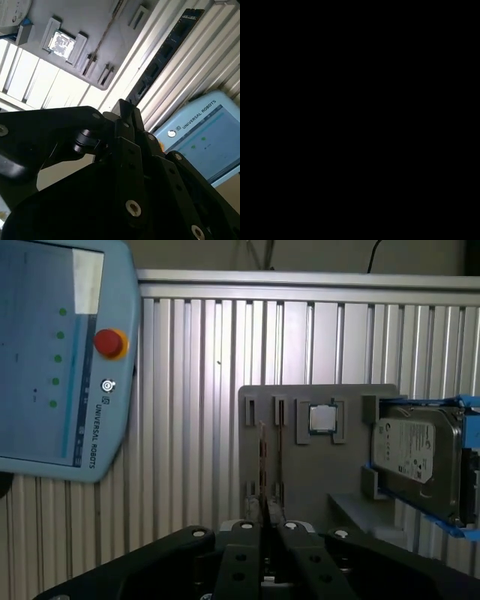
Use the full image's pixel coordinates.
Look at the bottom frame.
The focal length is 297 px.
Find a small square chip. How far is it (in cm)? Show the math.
Pixel: (322, 418)
Opposite edges: (323, 405), (323, 433)
Apparent span = 433 - 405 = 28 px
Physical span ≈ 3.5 cm
Depth = focal length * physical span / apparent span = 297 * 3.5 / 28 = 37.1 cm
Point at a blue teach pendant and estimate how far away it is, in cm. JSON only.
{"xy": [61, 375], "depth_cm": 35.7}
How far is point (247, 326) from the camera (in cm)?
38.2
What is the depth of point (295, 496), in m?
0.39
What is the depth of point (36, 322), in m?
0.35
